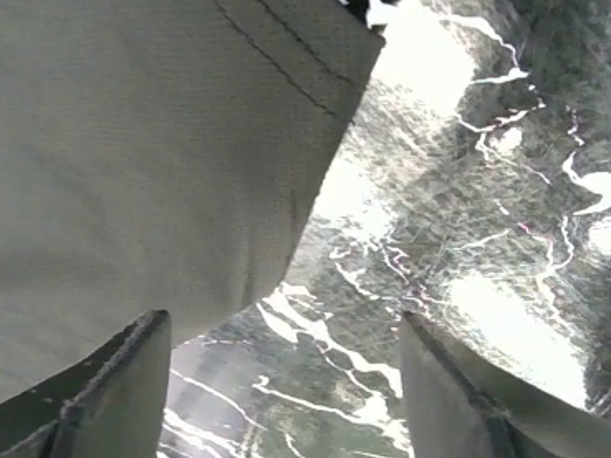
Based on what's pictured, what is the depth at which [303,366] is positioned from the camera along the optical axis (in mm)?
233

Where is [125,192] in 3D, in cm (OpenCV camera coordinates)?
(-5.3, -1.1, 18.8)

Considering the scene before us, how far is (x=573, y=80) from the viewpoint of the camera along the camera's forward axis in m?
0.127

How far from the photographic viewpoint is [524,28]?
122 mm

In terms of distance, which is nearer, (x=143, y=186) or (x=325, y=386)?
(x=143, y=186)

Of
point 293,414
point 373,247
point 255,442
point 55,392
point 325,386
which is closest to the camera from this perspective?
point 55,392

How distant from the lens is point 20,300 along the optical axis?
25.6 cm

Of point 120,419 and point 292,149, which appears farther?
point 292,149

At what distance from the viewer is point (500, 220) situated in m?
0.158

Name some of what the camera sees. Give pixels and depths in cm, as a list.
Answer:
- black t-shirt (2, 85): 17.0 cm

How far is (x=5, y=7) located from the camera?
150 mm

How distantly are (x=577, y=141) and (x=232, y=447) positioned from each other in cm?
22.8

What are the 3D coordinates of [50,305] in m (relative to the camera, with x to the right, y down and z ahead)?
(-0.100, 0.030, 0.251)

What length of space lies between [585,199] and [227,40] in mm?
87

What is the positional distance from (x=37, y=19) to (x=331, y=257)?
0.097 metres

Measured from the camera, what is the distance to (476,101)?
136 millimetres

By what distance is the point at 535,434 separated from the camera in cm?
7.9

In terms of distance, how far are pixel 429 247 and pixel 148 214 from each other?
83 mm
